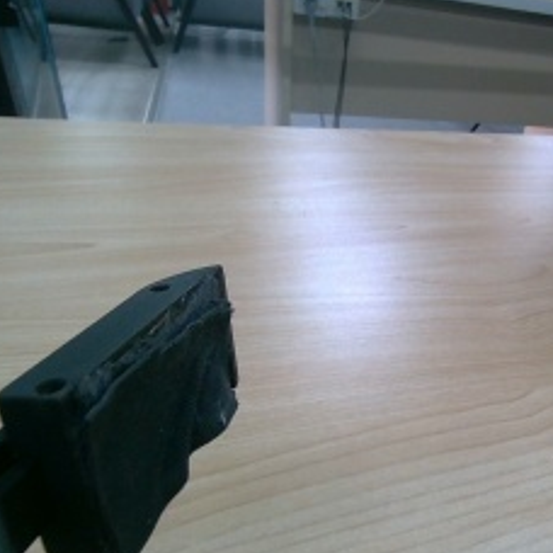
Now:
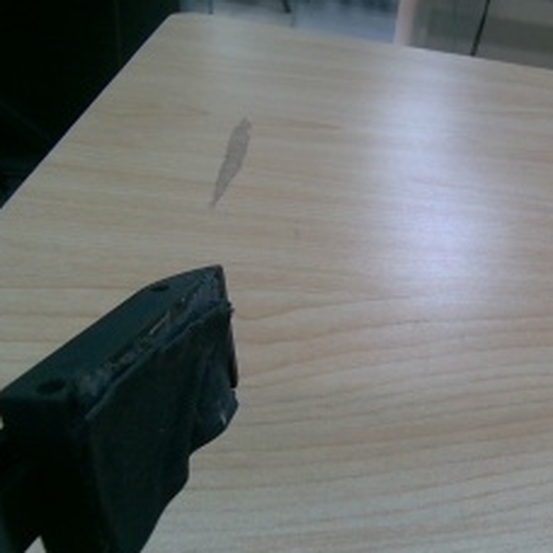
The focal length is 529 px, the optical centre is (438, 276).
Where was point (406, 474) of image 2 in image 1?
out of view
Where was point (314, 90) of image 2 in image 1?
[73, 199]
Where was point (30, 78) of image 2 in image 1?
out of view
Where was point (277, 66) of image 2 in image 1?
[35, 174]
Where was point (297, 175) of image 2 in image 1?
[11, 322]
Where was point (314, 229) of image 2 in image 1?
hidden
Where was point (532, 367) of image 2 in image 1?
[243, 534]
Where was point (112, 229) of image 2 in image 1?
out of view
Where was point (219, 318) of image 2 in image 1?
on the gripper
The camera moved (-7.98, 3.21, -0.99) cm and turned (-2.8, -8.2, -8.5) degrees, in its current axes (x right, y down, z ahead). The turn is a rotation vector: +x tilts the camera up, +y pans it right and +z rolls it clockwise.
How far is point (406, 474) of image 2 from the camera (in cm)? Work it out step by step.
In image 1: out of view, so can't triangulate
Estimated depth ~ 14.2 cm
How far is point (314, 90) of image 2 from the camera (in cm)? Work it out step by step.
In image 1: (73, 199)
Lens distortion: small
Without the rotation = (73, 199) rotated by (2.8, 8.2, 8.5) degrees = (188, 135)
Disparity in x = 188 - 314 = -126 px
Pixels from centre = 188 - 438 = -250 px
Depth = (focal length * move right - pixels from centre * move ahead) / disparity = (529 * (-7.98) - (-250) * (-0.99)) / (-126) = (-4221.42 - 247.5) / (-126) = -4468.92 / (-126) = 35.5 cm
